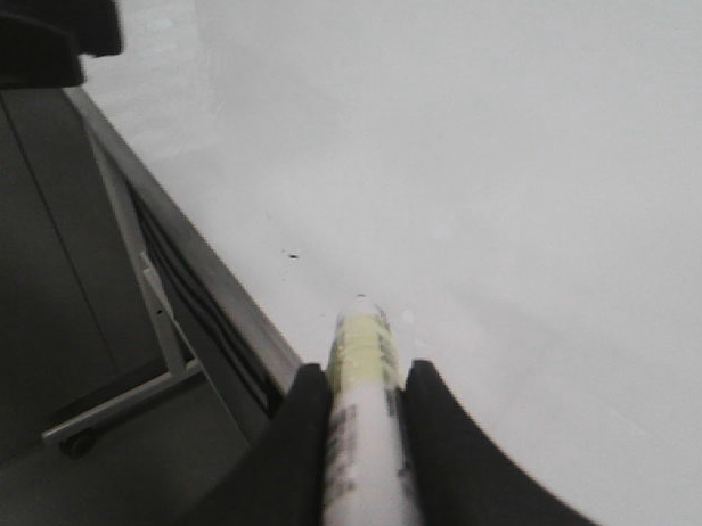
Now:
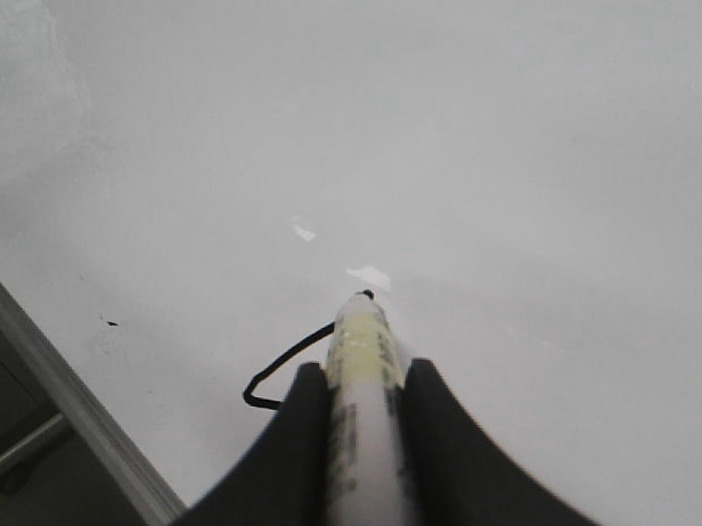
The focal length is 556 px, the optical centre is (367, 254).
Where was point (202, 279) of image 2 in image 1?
[379, 232]
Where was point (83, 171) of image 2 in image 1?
[282, 138]
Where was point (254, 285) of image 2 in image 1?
[426, 241]
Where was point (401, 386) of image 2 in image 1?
on the gripper
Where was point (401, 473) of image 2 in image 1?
on the gripper
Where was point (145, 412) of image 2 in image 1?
[312, 332]
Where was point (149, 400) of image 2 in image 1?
[317, 323]
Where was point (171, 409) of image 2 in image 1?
hidden
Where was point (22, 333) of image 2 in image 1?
[205, 260]
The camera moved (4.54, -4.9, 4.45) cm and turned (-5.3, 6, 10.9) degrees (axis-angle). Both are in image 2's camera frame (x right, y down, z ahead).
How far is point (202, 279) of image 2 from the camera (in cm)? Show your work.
In image 1: (379, 232)
Lens distortion: small
Without the rotation = (379, 232) rotated by (5.3, -6, -10.9) degrees = (311, 184)
Disparity in x = 311 − 202 = 109 px
Pixels from centre = 311 − 367 = -56 px
Depth = (focal length × move right − pixels from centre × move ahead) / disparity = (556 × 4.54 − (-56) × 4.45) / 109 = (2524.24 − (-249.2)) / 109 = 2773.44 / 109 = 25.4 cm
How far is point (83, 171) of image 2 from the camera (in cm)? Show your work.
In image 1: (282, 138)
Lens distortion: small
Without the rotation = (282, 138) rotated by (5.3, -6, -10.9) degrees = (192, 105)
Disparity in x = 192 − 83 = 109 px
Pixels from centre = 192 − 367 = -175 px
Depth = (focal length × move right − pixels from centre × move ahead) / disparity = (556 × 4.54 − (-175) × 4.45) / 109 = (2524.24 − (-778.75)) / 109 = 3302.99 / 109 = 30.3 cm
